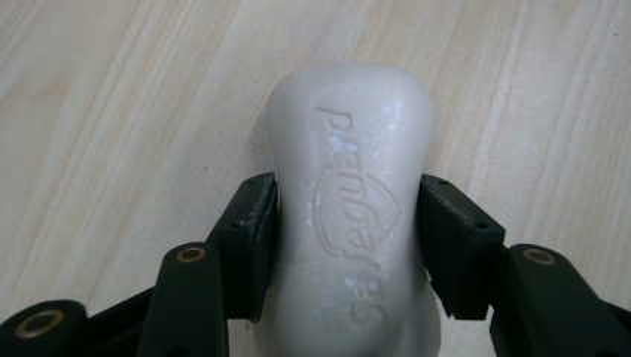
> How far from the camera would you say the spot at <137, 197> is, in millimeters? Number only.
117
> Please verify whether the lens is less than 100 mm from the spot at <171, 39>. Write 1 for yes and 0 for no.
0
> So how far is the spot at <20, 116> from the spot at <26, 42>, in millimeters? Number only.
31
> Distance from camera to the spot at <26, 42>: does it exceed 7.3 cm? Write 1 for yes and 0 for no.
1
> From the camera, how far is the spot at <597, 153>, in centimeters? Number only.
11.5
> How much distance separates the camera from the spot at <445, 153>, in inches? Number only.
4.6
